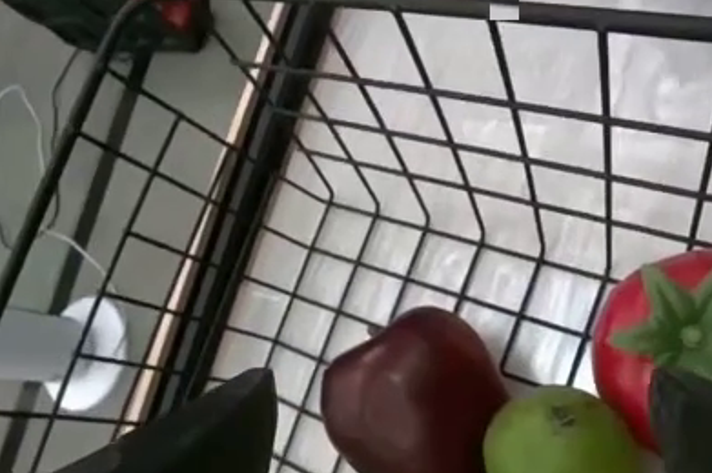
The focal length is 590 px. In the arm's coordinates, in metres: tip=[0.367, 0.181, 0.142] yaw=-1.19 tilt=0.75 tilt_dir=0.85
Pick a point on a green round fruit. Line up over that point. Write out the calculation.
Green round fruit: at (558, 442)
Going straight down, the gripper lands at: (535, 426)
Offset right in the picture ≈ 0.006 m
Offset up in the picture ≈ -0.004 m
Picture right, in the arm's axes = (cos(yaw), sin(yaw)) = (cos(-1.19), sin(-1.19)) = (0.372, -0.928)
Picture up, in the arm's axes = (-sin(yaw), cos(yaw)) = (0.928, 0.372)
Move = offset right × picture right + offset up × picture up = 0.006 × (0.372, -0.928) + (-0.004) × (0.928, 0.372) = (-0.001, -0.007) m
Target = tip + move = (0.367, 0.181) + (-0.001, -0.007) = (0.366, 0.174) m
Length of the move = √((-0.001)² + (-0.007)²) = 0.007 m
Lined up already (within 0.02 m)? 0.007 < 0.02, so yes
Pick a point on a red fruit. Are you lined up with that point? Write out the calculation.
Red fruit: at (412, 388)
Going straight down, the gripper lands at: (535, 426)
Offset right in the picture ≈ -0.042 m
Offset up in the picture ≈ 0.014 m
Picture right, in the arm's axes = (cos(yaw), sin(yaw)) = (cos(-1.19), sin(-1.19)) = (0.372, -0.928)
Picture up, in the arm's axes = (-sin(yaw), cos(yaw)) = (0.928, 0.372)
Move = offset right × picture right + offset up × picture up = -0.042 × (0.372, -0.928) + 0.014 × (0.928, 0.372) = (-0.003, 0.044) m
Target = tip + move = (0.367, 0.181) + (-0.003, 0.044) = (0.364, 0.225) m
Length of the move = √((-0.003)² + 0.044²) = 0.044 m
Lined up (within 0.02 m)? 0.044 ≥ 0.02, so no
